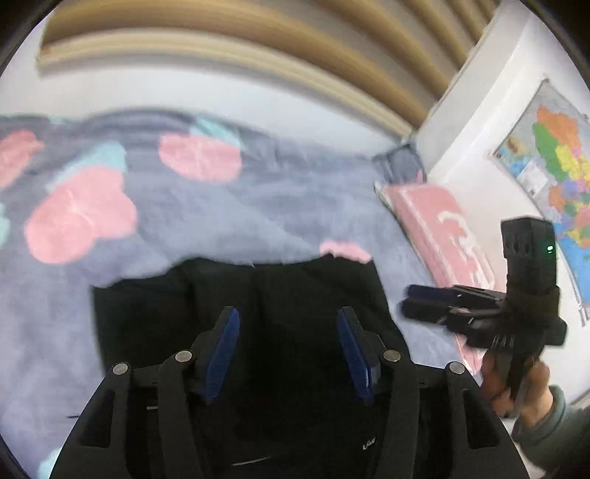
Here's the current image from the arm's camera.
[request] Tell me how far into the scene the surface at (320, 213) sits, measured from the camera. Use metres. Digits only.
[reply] 0.567
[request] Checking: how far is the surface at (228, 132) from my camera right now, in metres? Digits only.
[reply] 0.579
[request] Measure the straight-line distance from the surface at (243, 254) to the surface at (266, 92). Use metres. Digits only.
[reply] 0.490
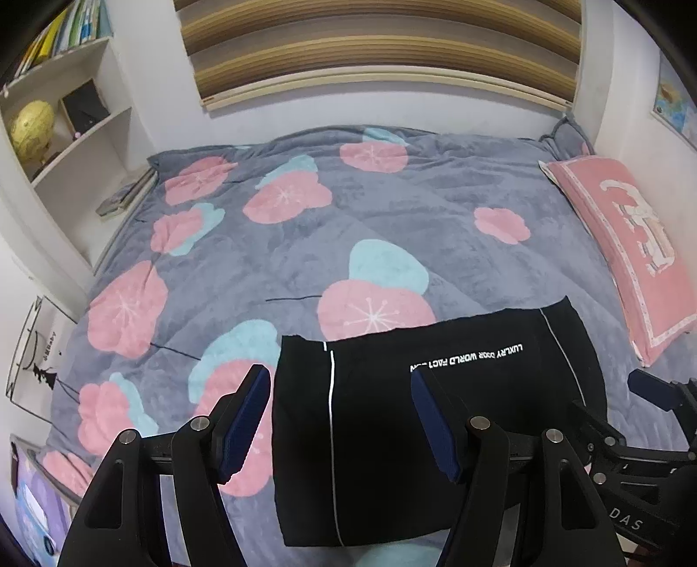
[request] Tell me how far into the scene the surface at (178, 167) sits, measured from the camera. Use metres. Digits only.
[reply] 0.848
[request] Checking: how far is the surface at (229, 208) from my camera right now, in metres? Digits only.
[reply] 0.701
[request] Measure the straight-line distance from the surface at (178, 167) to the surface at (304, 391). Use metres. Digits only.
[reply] 1.020
